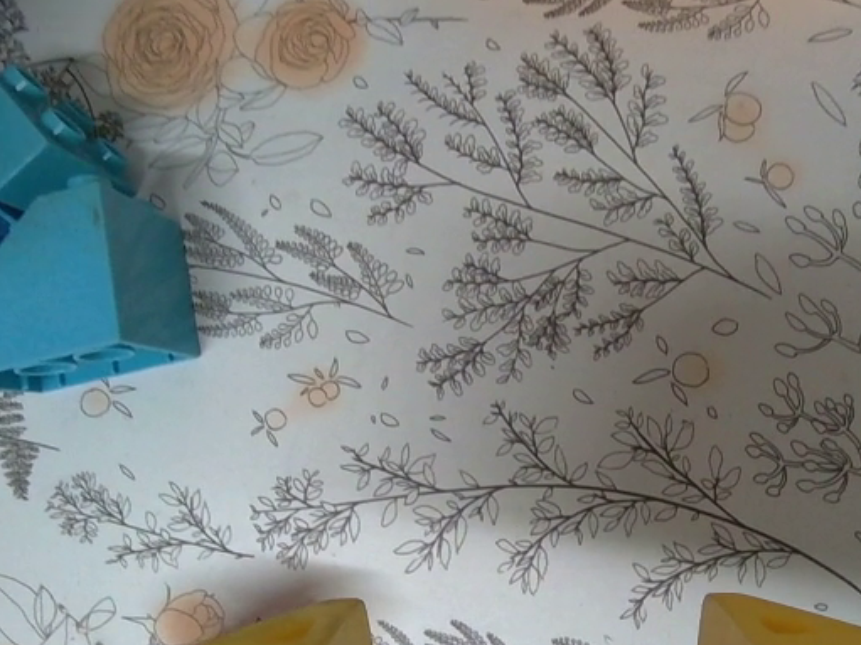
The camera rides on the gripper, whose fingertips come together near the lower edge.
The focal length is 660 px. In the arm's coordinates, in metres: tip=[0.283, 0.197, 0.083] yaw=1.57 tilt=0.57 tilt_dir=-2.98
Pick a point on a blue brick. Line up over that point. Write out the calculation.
Blue brick: at (86, 280)
Spot straight below the gripper: (562, 555)
Offset right in the picture ≈ -0.104 m
Offset up in the picture ≈ 0.066 m
Picture right, in the arm's axes = (cos(yaw), sin(yaw)) = (cos(1.57), sin(1.57)) = (0.001, 1.000)
Picture up, in the arm's axes = (-sin(yaw), cos(yaw)) = (-1.000, 0.001)
Move = offset right × picture right + offset up × picture up = -0.104 × (0.001, 1.000) + 0.066 × (-1.000, 0.001) = (-0.066, -0.104) m
New position = tip + move = (0.283, 0.197) + (-0.066, -0.104) = (0.217, 0.093) m
Length of the move = √((-0.066)² + (-0.104)²) = 0.123 m
Lined up before the move (within 0.02 m)? 0.123 ≥ 0.02, so no
